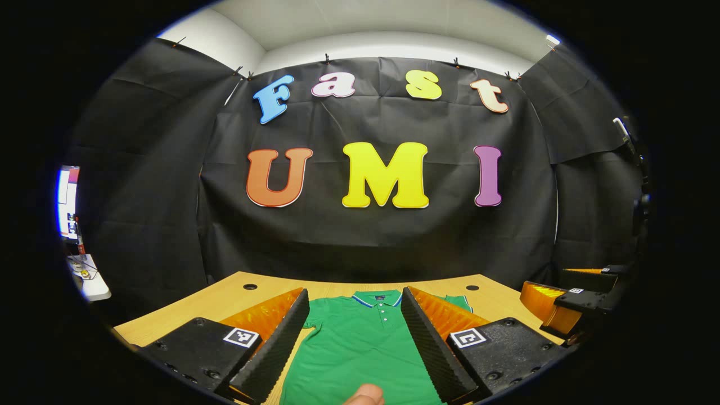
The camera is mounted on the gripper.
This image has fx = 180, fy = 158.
How far back from the lens is the spot at column 369, row 287? A rough figure will do.
About 0.59 m from the camera.
Estimate the distance from the camera to the spot at column 288, row 218. A rough figure will do.
About 0.66 m from the camera.
Where along the depth axis is the spot at column 350, row 101, counting from the camera? A rough figure will do.
About 0.67 m from the camera.
Is the separation between the spot at column 448, row 277 and the camera under 1 m? Return a boolean.
True
From the camera's point of view, which is nearer: the spot at column 307, row 290 or the spot at column 232, row 242?
The spot at column 307, row 290 is nearer.
What's the depth of the spot at column 342, row 138 in this frame? A rough figure will do.
Maybe 0.68 m.
Tell me the distance between the spot at column 307, row 290 and the spot at column 448, row 277. A rough figure will do.
That's roughly 0.57 m.
